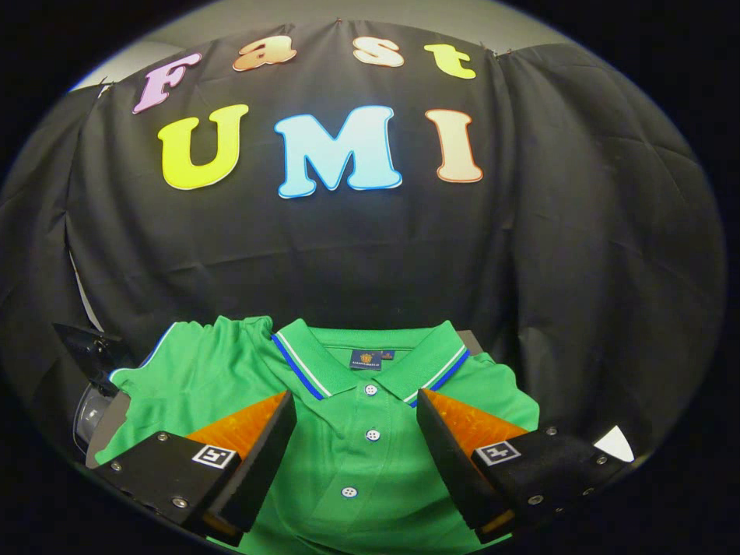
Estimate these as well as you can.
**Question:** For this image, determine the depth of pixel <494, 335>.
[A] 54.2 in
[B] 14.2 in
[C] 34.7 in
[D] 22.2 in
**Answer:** [C]

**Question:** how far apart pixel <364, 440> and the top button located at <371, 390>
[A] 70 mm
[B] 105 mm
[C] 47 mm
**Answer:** [C]

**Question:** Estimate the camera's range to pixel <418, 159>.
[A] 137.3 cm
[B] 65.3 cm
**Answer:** [B]

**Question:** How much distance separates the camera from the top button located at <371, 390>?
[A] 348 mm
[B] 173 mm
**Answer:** [B]

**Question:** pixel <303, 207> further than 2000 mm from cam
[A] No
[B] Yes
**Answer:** [A]

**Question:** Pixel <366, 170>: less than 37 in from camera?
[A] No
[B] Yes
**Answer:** [B]

